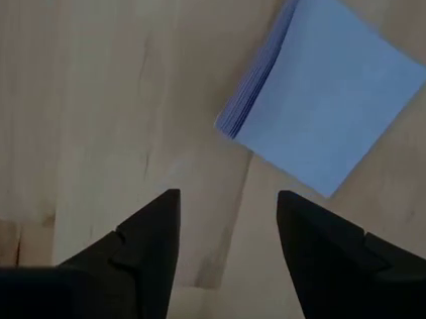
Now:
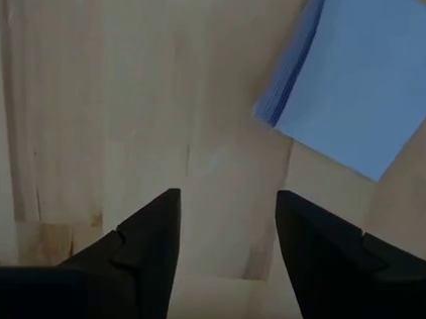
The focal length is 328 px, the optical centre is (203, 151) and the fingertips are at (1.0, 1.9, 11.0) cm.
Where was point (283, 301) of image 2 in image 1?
[234, 310]
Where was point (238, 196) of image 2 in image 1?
[196, 205]
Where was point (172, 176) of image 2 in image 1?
[130, 181]
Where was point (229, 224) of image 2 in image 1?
[185, 232]
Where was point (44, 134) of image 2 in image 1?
out of view
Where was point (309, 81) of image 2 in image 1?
[271, 96]
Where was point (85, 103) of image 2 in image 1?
[44, 101]
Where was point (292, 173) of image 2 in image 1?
[248, 185]
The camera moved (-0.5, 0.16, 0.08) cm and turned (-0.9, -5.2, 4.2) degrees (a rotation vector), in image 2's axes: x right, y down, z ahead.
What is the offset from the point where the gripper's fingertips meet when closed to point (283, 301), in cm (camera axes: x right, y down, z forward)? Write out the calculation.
Match in image 1: (234, 310)
Lens distortion: small
With the camera's turn undone = (234, 310) rotated by (0.9, 5.2, -4.2) degrees = (276, 302)
Shift in x = 276 - 283 = -7 px, too small to triangulate
Depth by eye ~ 19.1 cm
Right of the camera = (x - centre x) * depth / focal length = (283 - 203) * 19.1 / 328 = 4.7 cm
Down from the camera = (y - centre y) * depth / focal length = (301 - 151) * 19.1 / 328 = 8.7 cm
From the fingertips = (right, down, depth) - fingertips = (4.7, 8.7, 19.1) - (1.0, 1.9, 11.0) = (3.7, 6.8, 8.1) cm
Between the fingers? no
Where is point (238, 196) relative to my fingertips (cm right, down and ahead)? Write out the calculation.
Match in image 1: (196, 205)
Lens distortion: small
With the camera's turn undone = (196, 205) rotated by (0.9, 5.2, -4.2) degrees = (230, 199)
Shift in x = 230 - 238 = -8 px, too small to triangulate
Depth by eye ~ 17.0 cm
Right of the camera = (x - centre x) * depth / focal length = (238 - 203) * 17.0 / 328 = 1.8 cm
Down from the camera = (y - centre y) * depth / focal length = (196 - 151) * 17.0 / 328 = 2.3 cm
From the fingertips = (right, down, depth) - fingertips = (1.8, 2.3, 17.0) - (1.0, 1.9, 11.0) = (0.8, 0.4, 6.0) cm
Between the fingers? no
